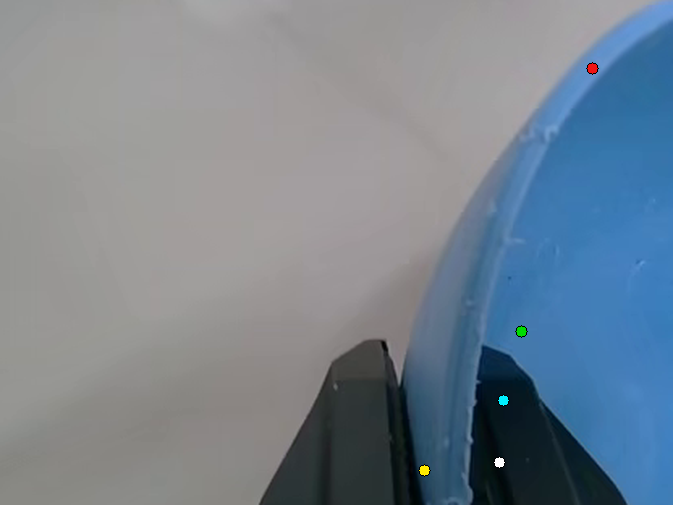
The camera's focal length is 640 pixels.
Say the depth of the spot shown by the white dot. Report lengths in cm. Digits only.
6.2

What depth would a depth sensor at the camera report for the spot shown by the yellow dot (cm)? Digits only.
6.3

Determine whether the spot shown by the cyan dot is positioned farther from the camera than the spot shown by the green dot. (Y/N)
N

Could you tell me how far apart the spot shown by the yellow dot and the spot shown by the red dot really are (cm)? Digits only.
4.6

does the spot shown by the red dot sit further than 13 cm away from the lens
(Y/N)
N

